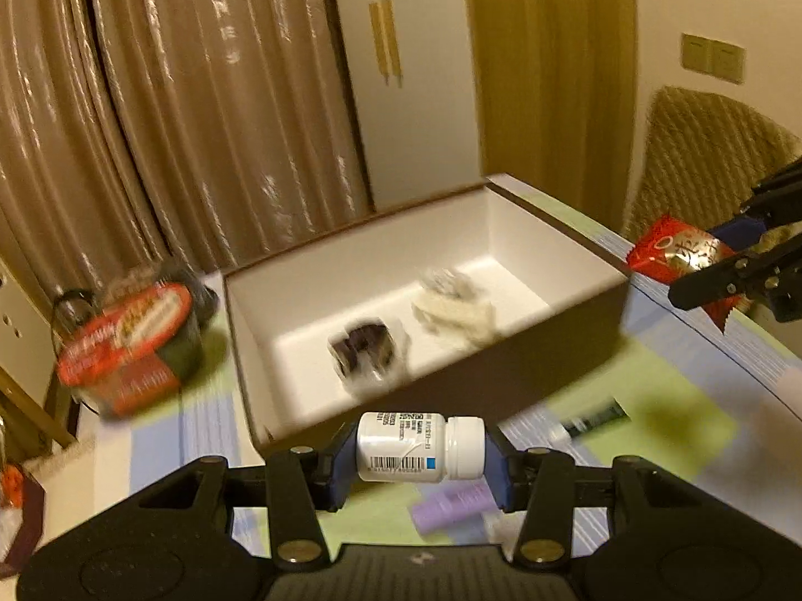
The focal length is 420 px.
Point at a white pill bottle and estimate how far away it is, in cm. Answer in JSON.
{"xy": [397, 447], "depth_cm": 13.9}
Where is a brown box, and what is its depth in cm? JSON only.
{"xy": [542, 274], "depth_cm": 47.2}
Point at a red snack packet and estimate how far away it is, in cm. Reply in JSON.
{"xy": [675, 249], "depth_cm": 19.0}
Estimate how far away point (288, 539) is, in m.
0.063
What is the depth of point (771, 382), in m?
0.342
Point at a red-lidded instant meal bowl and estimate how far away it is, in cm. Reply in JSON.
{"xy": [138, 351], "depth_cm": 36.9}
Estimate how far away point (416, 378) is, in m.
0.274
